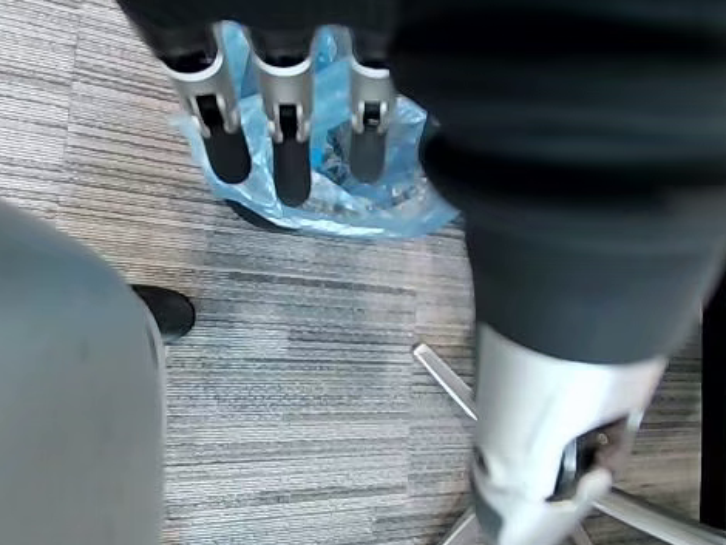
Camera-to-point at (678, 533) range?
47.3 centimeters

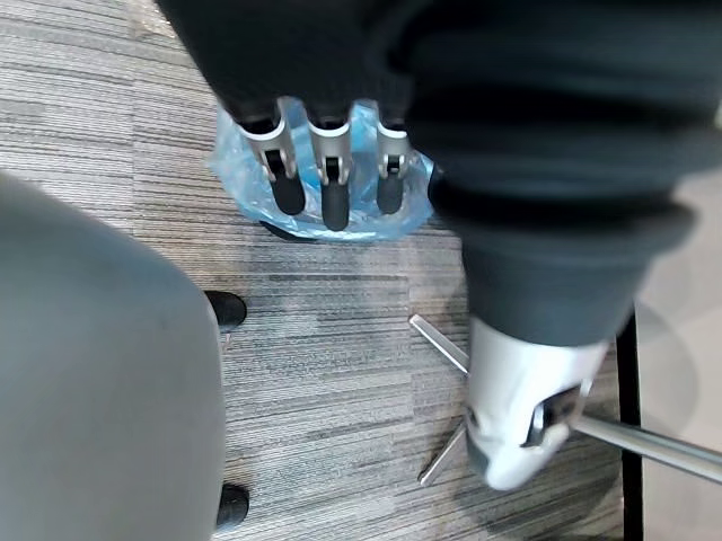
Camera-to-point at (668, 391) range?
76.7 centimeters

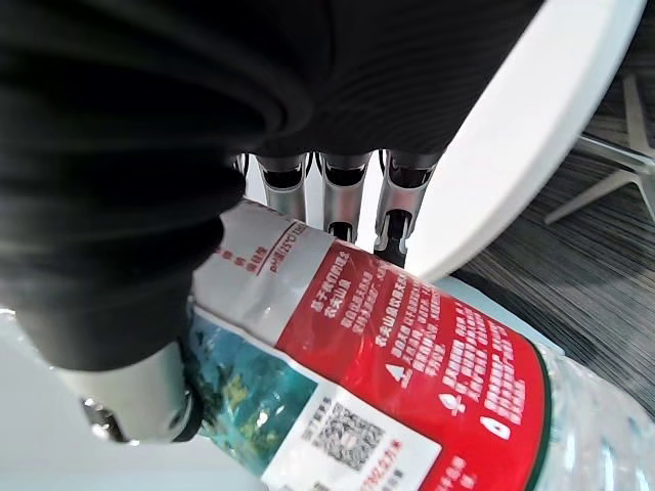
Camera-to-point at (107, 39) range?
3.5 centimeters

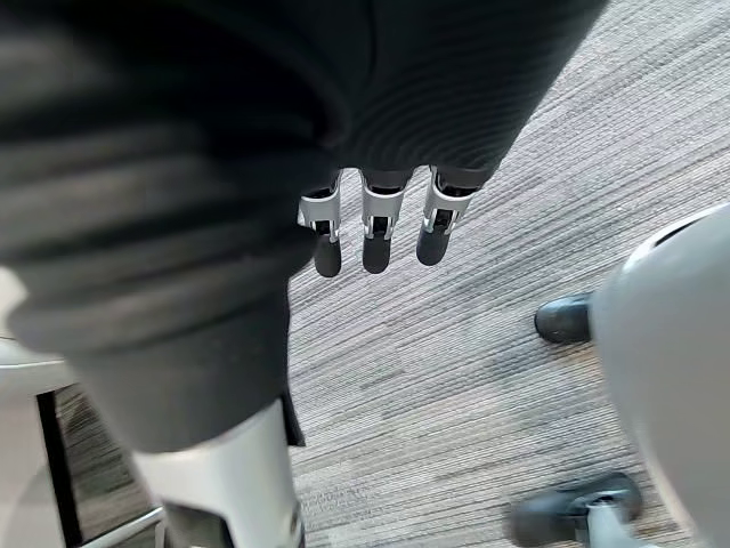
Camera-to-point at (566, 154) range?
50.5 centimeters

